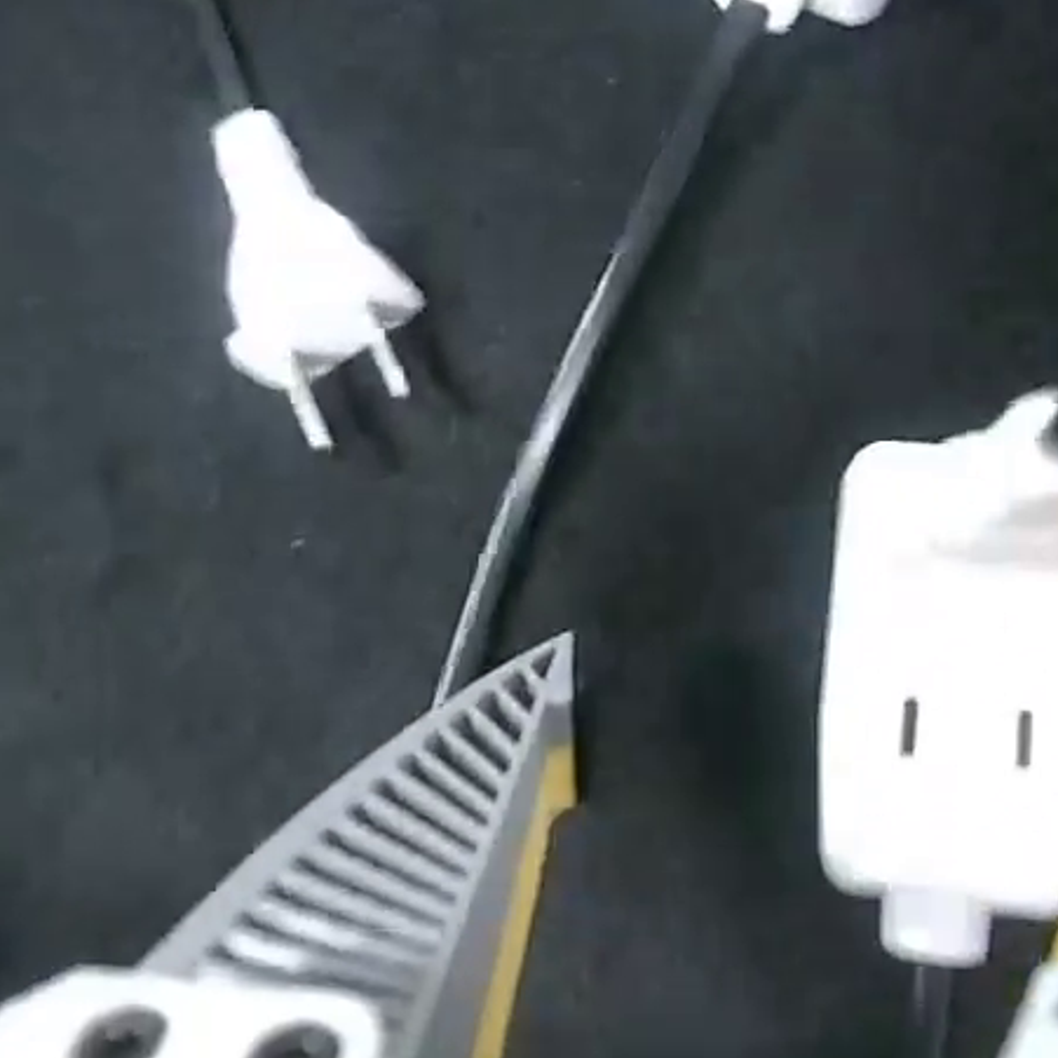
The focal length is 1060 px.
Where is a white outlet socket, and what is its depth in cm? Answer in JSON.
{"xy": [958, 704], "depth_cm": 11.7}
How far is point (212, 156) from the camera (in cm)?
15.9
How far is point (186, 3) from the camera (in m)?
0.164
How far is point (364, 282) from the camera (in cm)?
14.3
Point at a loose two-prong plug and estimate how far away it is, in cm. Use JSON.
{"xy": [301, 280], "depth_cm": 14.1}
